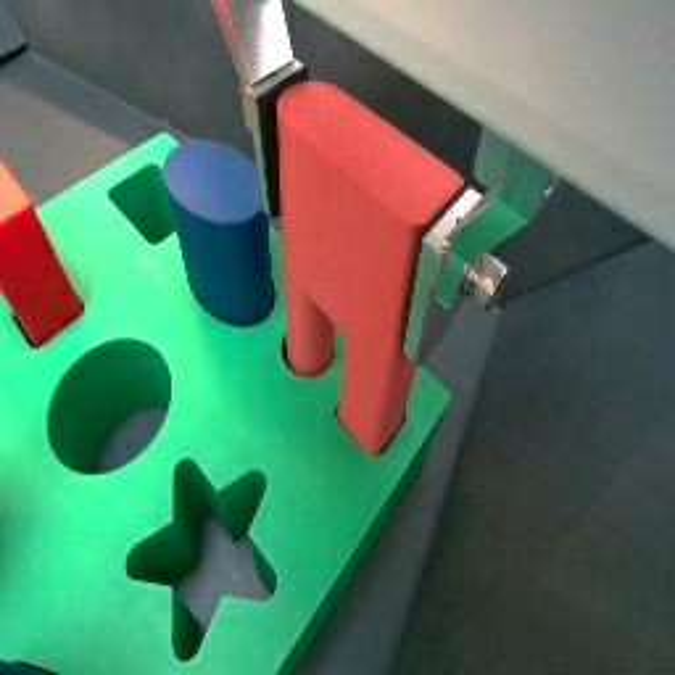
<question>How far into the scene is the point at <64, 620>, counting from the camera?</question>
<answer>14.4 cm</answer>
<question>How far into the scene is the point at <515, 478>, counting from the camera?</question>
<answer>19.4 cm</answer>
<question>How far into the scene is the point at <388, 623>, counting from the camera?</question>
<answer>19.3 cm</answer>
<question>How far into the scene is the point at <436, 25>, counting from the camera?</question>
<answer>7.3 cm</answer>
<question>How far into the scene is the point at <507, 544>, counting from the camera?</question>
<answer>17.6 cm</answer>
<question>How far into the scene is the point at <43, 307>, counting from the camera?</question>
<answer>18.8 cm</answer>
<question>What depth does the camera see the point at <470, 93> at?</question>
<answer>7.4 cm</answer>
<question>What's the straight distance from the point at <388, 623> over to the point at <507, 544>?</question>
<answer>6.2 cm</answer>
